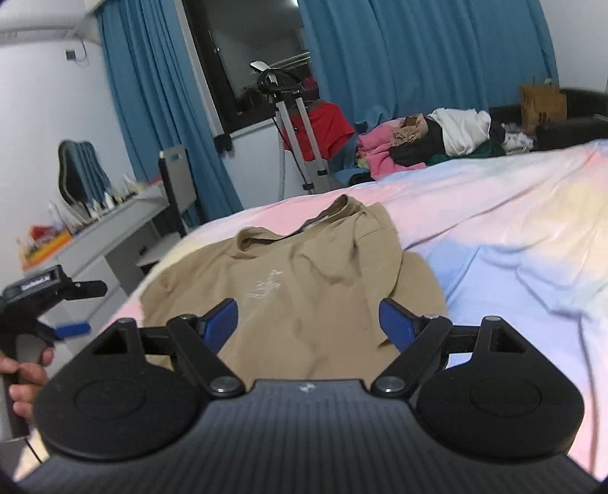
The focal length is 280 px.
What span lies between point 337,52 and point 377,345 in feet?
5.11

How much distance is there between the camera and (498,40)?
41.99 inches

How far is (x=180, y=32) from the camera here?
1.37 metres

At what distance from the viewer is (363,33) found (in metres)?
1.25

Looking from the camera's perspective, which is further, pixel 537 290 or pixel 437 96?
pixel 437 96

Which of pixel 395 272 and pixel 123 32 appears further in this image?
pixel 123 32

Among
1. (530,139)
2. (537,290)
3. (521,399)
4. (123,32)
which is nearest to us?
(521,399)

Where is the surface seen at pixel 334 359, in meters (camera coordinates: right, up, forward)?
(0.025, -0.123, 0.264)

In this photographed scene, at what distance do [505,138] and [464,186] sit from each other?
0.91 meters

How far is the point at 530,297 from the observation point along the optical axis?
0.828 ft

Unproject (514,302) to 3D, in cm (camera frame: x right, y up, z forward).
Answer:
(23.7, -7.5, 25.7)

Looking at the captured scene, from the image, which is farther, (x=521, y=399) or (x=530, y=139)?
(x=530, y=139)

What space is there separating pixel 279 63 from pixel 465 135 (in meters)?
1.28

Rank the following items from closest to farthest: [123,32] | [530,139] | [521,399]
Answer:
[521,399] → [530,139] → [123,32]

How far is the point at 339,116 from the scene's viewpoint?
4.028 ft

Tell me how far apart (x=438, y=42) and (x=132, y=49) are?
205.0 cm

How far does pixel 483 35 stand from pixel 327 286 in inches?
68.05

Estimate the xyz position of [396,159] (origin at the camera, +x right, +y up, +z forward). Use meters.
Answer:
(0.399, 0.356, 1.223)

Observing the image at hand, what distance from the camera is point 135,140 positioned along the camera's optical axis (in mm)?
1723

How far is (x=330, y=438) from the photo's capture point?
0.140 ft

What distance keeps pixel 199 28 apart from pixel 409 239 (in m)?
2.10

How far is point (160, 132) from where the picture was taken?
66.36 inches

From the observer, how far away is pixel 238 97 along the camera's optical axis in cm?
176.7
